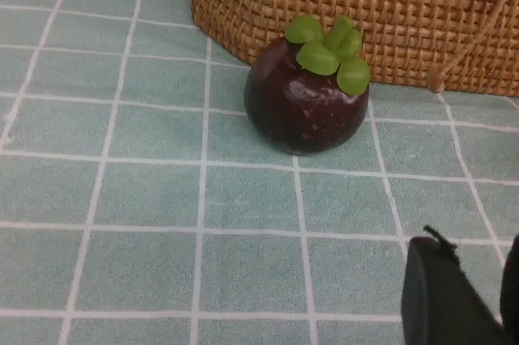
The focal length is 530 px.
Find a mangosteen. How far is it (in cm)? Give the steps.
Location: (310, 76)
Edges: (306, 154), (308, 15)
Span in the image = √((308 − 306)² + (154 − 15)²) = 139 px
Physical span ≈ 7.2 cm
Distance from the camera = focal length × physical span / span in the image = 530 × 7.2 / 139 = 27.5 cm
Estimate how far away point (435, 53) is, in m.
0.304
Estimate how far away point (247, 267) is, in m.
0.230
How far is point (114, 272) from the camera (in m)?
0.217
